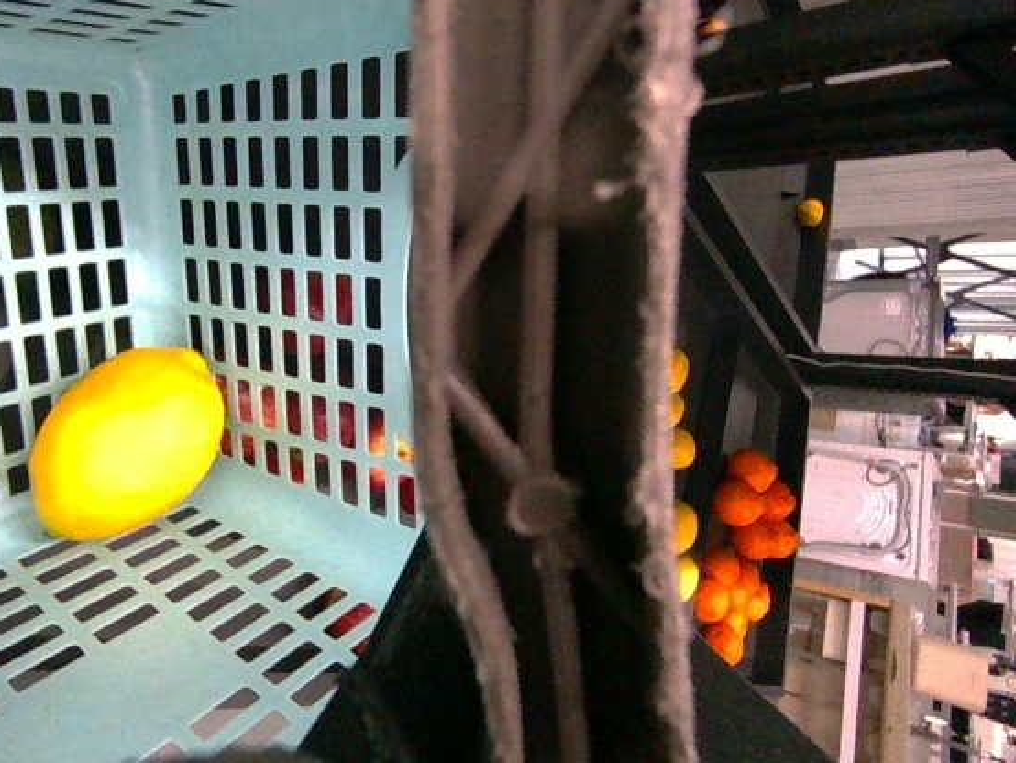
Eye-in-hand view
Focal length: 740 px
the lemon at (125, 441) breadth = 8.3 centimeters
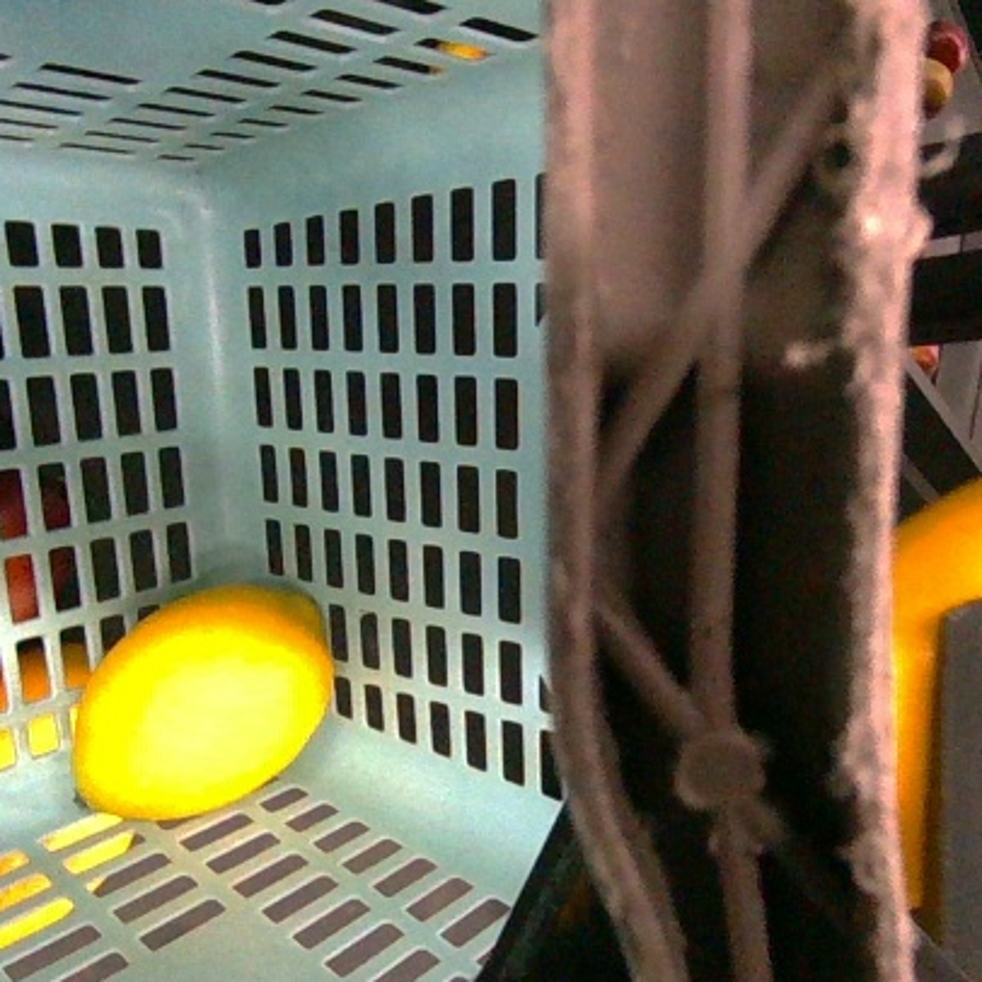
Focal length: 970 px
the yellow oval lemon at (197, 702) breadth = 7.7 centimeters
